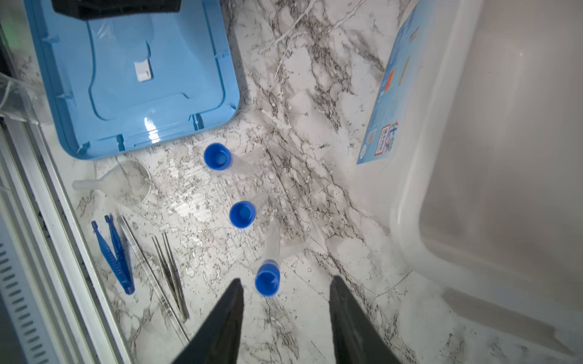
fingertip plane to the blue lid at (268, 273): 2.8 cm.
finger-to-silver tweezers gap: 25.7 cm.
the blue lid at (268, 273) offset from gripper (L/R): Left 0.8 cm.
remaining fingertip advance to the white plastic tub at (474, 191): 18.4 cm.
L/R offset from the gripper to the white plastic tub: Right 27.6 cm.
